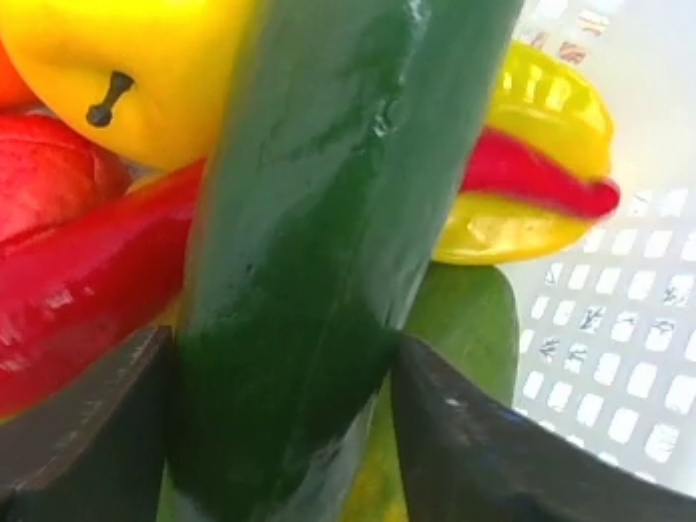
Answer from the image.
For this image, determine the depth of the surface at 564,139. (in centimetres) 19.0cm.
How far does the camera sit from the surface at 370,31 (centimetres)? 10.2cm.
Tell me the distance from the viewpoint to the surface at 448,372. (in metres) 0.122m.
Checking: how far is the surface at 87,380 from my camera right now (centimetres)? 11.2cm.
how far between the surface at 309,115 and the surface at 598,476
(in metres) 0.058m.
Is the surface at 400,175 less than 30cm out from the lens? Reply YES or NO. YES.
